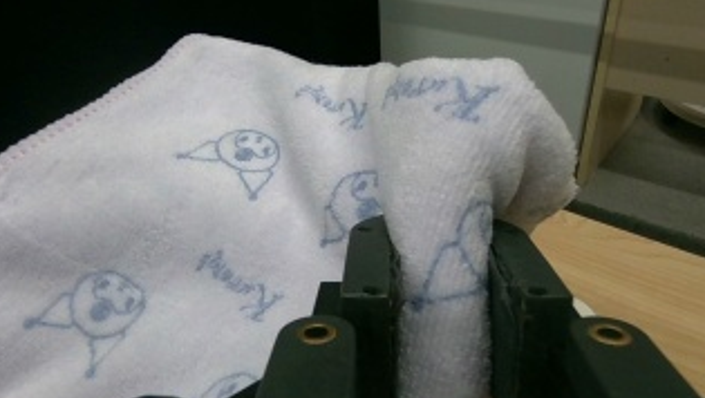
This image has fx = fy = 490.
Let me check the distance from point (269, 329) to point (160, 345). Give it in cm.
about 2.2 cm
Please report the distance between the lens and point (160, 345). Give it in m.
about 0.097 m
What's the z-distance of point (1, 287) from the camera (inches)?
about 4.4 in
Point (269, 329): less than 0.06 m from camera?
nope
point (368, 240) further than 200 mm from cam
nope
